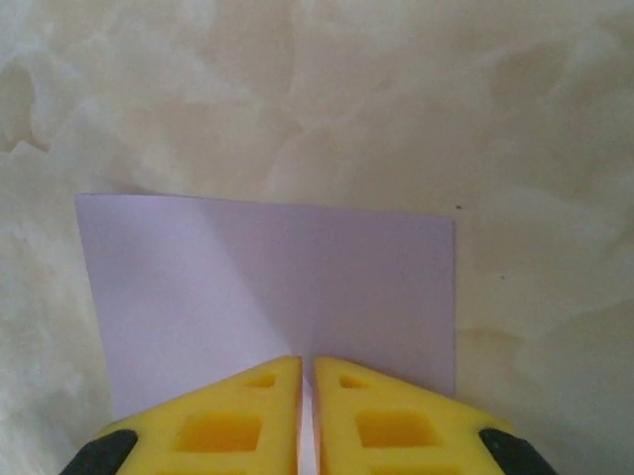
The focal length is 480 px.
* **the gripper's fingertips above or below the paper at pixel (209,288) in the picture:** below
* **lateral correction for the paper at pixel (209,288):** left
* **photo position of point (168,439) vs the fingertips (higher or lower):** lower
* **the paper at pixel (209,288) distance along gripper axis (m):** 0.02
